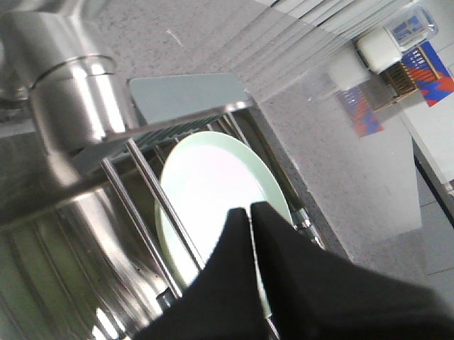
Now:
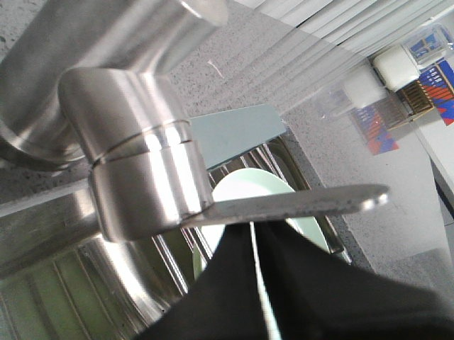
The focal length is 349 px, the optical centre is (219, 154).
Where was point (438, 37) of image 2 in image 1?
[419, 18]
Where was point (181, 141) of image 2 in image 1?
[105, 72]
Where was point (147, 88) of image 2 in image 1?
[72, 28]
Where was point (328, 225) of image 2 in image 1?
[290, 185]
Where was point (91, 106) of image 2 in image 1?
[25, 41]
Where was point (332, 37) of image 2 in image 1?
[310, 18]
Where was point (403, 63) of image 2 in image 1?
[385, 45]
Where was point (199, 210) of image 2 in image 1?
[123, 130]
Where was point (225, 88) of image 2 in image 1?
[185, 56]
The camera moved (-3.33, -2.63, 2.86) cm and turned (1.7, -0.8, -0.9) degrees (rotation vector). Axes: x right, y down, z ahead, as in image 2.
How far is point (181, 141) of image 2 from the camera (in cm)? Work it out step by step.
Same point in image 1: (105, 72)
Lens distortion: small
Without the rotation = (105, 72) rotated by (-1.7, 0.8, 0.9) degrees = (112, 81)
Disparity in x = 112 − 181 = -69 px
Pixels from centre = 112 − 219 = -107 px
Depth = (focal length × move right − pixels from centre × move ahead) / disparity = (349 × (-3.33) − (-107) × 2.86) / (-69) = (-1162.17 − (-306.02)) / (-69) = -856.15 / (-69) = 12.4 cm
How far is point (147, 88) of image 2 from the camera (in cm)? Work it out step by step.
Same point in image 1: (72, 28)
Lens distortion: small
Without the rotation = (72, 28) rotated by (-1.7, 0.8, 0.9) degrees = (81, 38)
Disparity in x = 81 − 147 = -66 px
Pixels from centre = 81 − 219 = -138 px
Depth = (focal length × move right − pixels from centre × move ahead) / disparity = (349 × (-3.33) − (-138) × 2.86) / (-66) = (-1162.17 − (-394.68)) / (-66) = -767.49 / (-66) = 11.6 cm
